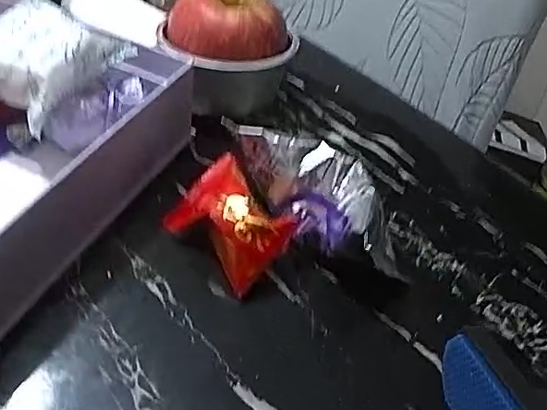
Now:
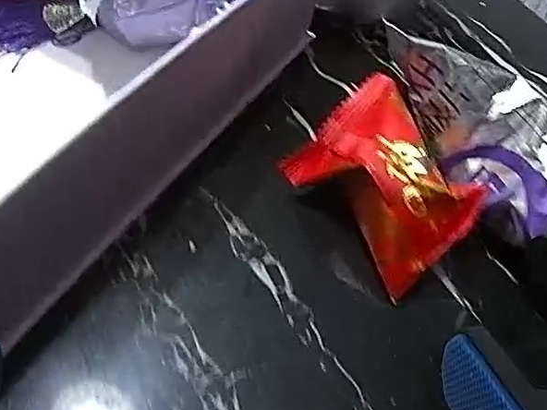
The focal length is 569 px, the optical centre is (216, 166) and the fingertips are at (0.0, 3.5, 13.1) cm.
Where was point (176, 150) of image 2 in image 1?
[97, 216]
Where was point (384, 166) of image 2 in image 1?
[221, 213]
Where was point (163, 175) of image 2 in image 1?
[90, 232]
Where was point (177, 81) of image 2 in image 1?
[89, 172]
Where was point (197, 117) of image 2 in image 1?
[110, 193]
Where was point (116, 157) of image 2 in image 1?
[56, 222]
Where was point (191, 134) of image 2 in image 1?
[107, 204]
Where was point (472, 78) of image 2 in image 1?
[284, 149]
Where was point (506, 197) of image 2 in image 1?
[315, 224]
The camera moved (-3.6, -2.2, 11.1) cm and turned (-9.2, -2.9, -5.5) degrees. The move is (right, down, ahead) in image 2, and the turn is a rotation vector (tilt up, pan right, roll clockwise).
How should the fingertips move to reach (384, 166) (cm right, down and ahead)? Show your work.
In image 1: (221, 213)
Lens distortion: small
With the camera's turn undone = (221, 213) rotated by (9.2, 2.9, 5.5) degrees = (250, 123)
Disparity in x = 250 - 384 = -134 px
Pixels from centre = 250 - 216 = 34 px
Depth = (focal length × move right - pixels from centre × move ahead) / disparity = (569 × (-3.6) - 34 × 11.1) / (-134) = (-2048.4 - 377.4) / (-134) = -2425.8 / (-134) = 18.1 cm
Right of the camera ≈ 5.5 cm
Down from the camera ≈ 0.0 cm
From the fingertips = (right, down, depth) - fingertips = (5.5, 0.0, 18.1) - (0.0, 3.5, 13.1) = (5.5, -3.5, 5.0) cm
Between the fingers? no
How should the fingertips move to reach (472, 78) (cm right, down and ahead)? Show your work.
In image 1: (284, 149)
Lens distortion: too large to triangulate
Depth by eye ≈ 19.0 cm
Right of the camera ≈ 9.3 cm
Down from the camera ≈ -3.2 cm
From the fingertips = (right, down, depth) - fingertips = (9.3, -3.2, 19.0) - (0.0, 3.5, 13.1) = (9.3, -6.7, 5.9) cm
Between the fingers? no
